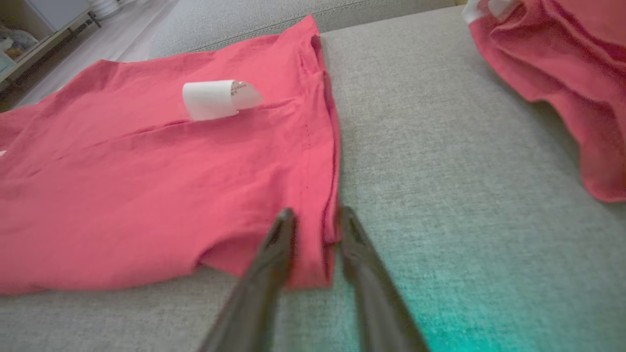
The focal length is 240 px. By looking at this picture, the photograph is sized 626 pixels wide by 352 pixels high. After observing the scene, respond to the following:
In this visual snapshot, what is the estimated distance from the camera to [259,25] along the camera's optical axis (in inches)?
14.25

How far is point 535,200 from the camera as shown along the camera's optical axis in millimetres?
91

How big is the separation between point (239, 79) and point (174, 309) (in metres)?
0.154

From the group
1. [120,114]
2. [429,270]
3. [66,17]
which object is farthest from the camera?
[66,17]

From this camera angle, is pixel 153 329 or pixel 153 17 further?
pixel 153 17

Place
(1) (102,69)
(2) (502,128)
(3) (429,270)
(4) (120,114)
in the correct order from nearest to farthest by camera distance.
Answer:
(3) (429,270), (2) (502,128), (4) (120,114), (1) (102,69)

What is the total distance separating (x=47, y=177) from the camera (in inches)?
5.47

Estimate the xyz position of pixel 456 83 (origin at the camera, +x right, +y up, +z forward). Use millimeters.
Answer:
(82, 64, 136)

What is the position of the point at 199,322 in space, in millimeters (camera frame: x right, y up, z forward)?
(-43, -48, 89)

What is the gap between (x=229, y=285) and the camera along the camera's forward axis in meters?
0.094

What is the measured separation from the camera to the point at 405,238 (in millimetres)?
92

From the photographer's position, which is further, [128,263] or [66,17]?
[66,17]

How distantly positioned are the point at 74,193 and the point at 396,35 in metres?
0.245

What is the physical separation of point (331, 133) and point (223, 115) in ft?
0.188

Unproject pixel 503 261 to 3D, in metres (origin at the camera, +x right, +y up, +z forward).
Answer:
(0.066, -0.023, 0.082)

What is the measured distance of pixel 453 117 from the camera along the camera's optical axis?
0.399 ft

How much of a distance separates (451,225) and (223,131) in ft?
0.398

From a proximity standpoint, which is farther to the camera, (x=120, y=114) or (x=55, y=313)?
(x=120, y=114)

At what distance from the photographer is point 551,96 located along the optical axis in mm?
94

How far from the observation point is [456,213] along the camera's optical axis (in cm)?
9.4

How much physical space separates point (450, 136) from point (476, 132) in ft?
0.040

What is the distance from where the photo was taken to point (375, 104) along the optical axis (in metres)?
0.138

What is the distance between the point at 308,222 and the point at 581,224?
3.95 inches
